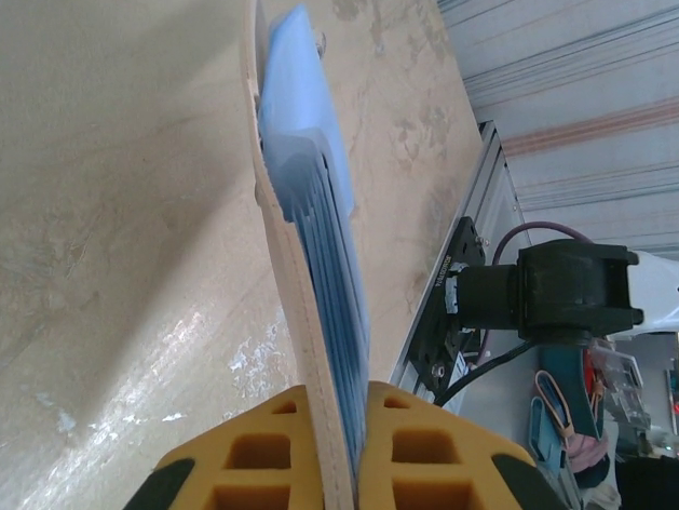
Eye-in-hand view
Which one's nearer, point (49, 222) or point (285, 273)?
=> Point (285, 273).
what depth is point (628, 62) at
Measure in millimetres.
=> 505mm.
Tell me the distance between point (342, 138) and point (49, 222). Measure in millimetres.
=> 204mm.
From the camera, how far is point (628, 473) (millimetres)?
=> 1285mm.
How far is point (342, 138) from me, looking through this camera (millimetres)?
=> 309mm.
Tell me the distance from the viewpoint to point (424, 109). Measure in millimetres.
=> 428mm.
